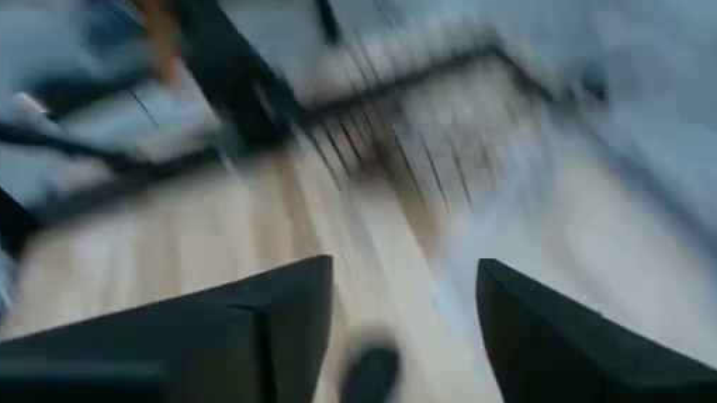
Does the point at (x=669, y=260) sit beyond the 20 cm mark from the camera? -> yes
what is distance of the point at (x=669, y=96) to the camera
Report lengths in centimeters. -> approximately 55.9 cm
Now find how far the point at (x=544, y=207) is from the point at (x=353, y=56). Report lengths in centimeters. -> approximately 43.9 cm
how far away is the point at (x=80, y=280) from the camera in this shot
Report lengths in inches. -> approximately 22.8 in
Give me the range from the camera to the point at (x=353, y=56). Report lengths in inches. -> approximately 30.6 in
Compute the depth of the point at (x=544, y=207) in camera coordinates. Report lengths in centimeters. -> approximately 48.4 cm
